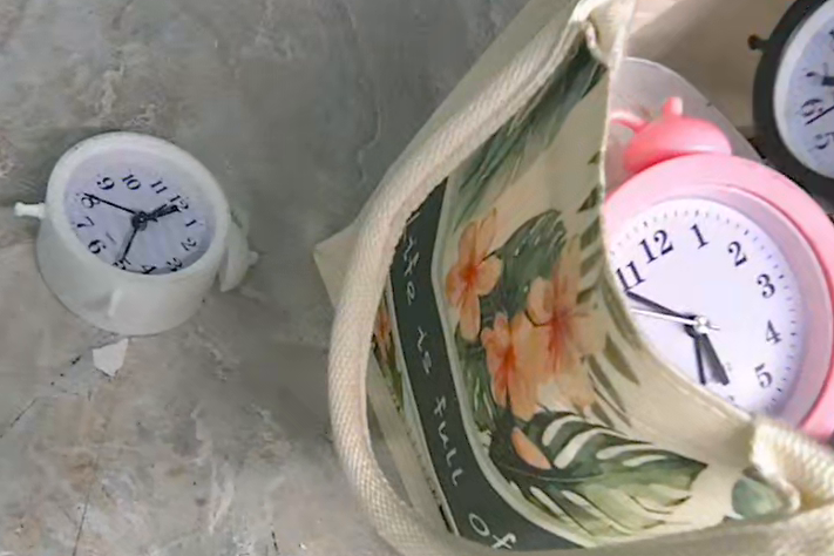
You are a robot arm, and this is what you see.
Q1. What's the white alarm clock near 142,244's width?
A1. For the white alarm clock near 142,244, the width is 9.3 cm.

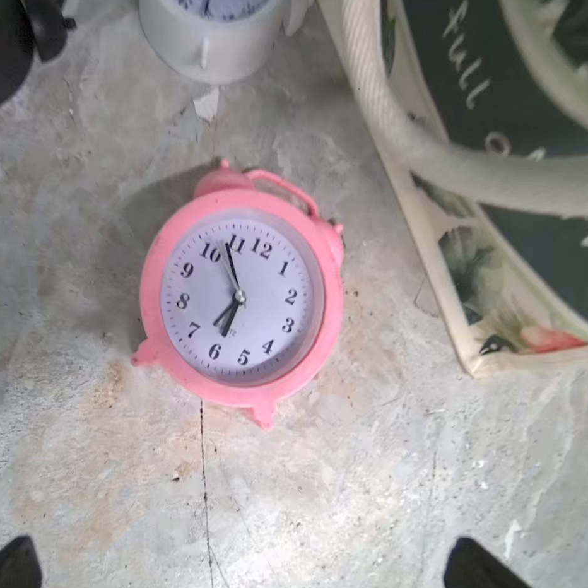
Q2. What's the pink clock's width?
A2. For the pink clock, the width is 10.8 cm.

